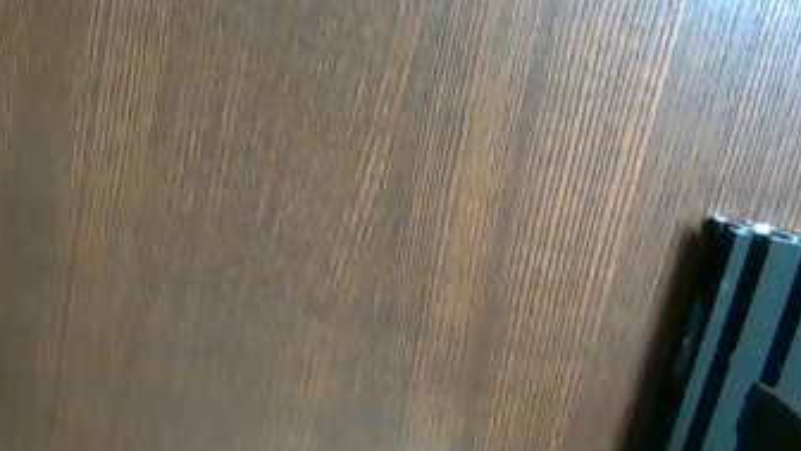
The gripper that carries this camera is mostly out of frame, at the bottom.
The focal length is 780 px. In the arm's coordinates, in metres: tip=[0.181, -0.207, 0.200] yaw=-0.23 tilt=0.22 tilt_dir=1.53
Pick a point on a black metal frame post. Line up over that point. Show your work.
Black metal frame post: pixel (771, 354)
Going straight down, the gripper lands at: (336, 134)
Error right in the picture ~ 0.170 m
Error up in the picture ~ -0.080 m
Picture right, in the arm's axes = (cos(yaw), sin(yaw)) = (cos(-0.23), sin(-0.23)) = (0.974, -0.228)
Picture up, in the arm's axes = (-sin(yaw), cos(yaw)) = (0.228, 0.974)
Move = error right * picture right + error up * picture up = 0.170 * (0.974, -0.228) + (-0.080) * (0.228, 0.974) = (0.147, -0.117) m
New position = tip + move = (0.181, -0.207) + (0.147, -0.117) = (0.328, -0.324) m
Length of the move = sqrt(0.147**2 + (-0.117)**2) = 0.188 m
Lined up already (within 0.02 m)? 0.188 >= 0.02, so no
